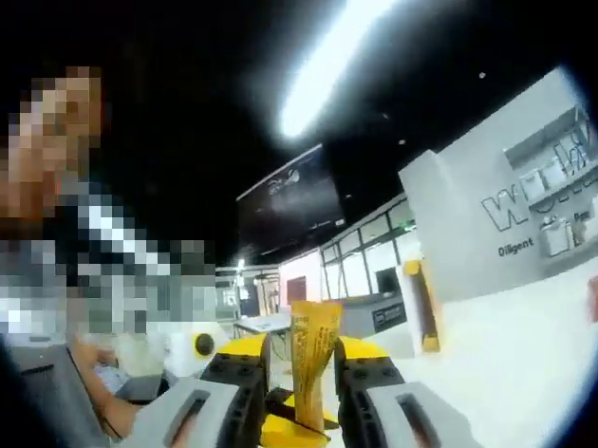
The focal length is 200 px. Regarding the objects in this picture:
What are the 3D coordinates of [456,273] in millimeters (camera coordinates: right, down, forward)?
(2053, 602, 1959)

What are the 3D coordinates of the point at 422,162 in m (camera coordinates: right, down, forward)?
(1.889, -0.989, 2.559)

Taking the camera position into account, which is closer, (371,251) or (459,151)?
(459,151)

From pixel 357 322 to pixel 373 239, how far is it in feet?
7.199

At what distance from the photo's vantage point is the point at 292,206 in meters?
0.845

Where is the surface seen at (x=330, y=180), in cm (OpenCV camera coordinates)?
(11.9, -16.4, 74.0)

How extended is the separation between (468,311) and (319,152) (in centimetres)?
89.7

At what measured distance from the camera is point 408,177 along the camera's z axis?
2841mm

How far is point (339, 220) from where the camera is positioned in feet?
2.266

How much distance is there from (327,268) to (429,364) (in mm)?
5038

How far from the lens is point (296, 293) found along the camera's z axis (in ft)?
2.743

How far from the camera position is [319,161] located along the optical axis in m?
0.784

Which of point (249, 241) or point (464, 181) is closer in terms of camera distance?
point (249, 241)

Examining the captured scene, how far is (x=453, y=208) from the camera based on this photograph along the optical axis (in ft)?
6.844

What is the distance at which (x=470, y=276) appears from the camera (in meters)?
1.745

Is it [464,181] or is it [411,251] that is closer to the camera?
[464,181]

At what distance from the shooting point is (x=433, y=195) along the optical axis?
7.877 feet

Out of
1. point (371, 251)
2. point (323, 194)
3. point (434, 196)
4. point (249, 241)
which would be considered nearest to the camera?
point (323, 194)

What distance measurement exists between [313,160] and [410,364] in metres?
0.780

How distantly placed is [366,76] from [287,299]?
2.239m

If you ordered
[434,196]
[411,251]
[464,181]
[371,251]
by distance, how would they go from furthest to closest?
[371,251], [411,251], [434,196], [464,181]

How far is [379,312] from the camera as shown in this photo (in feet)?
6.833

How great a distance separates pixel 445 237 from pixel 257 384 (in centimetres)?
291.6
